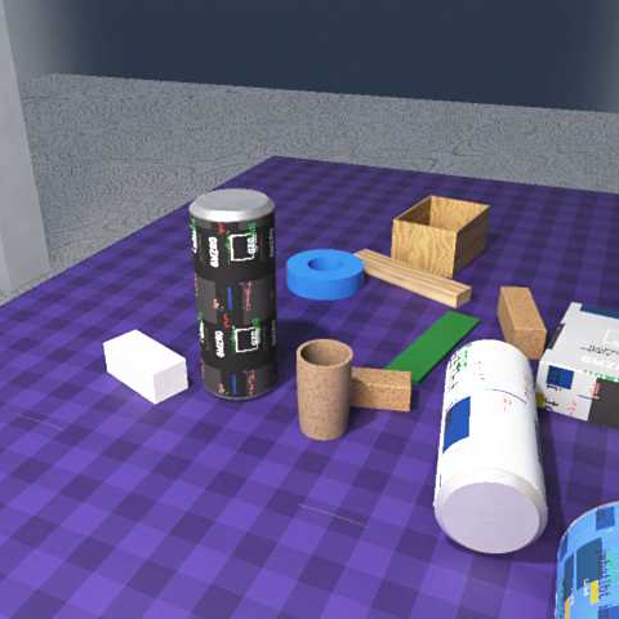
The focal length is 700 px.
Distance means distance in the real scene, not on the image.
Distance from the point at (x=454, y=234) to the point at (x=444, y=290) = 6.2 cm
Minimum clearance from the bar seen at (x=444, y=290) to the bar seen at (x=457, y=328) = 1.4 cm
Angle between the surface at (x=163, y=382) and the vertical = 0°
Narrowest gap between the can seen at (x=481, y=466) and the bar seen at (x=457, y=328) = 3.1 cm
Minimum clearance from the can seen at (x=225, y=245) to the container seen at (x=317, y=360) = 3.2 cm
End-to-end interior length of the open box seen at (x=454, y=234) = 8.3 cm
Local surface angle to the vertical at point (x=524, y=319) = 90°
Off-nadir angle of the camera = 63°
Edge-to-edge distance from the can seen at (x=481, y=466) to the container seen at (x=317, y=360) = 5.6 cm
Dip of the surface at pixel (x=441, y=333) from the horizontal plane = 0°
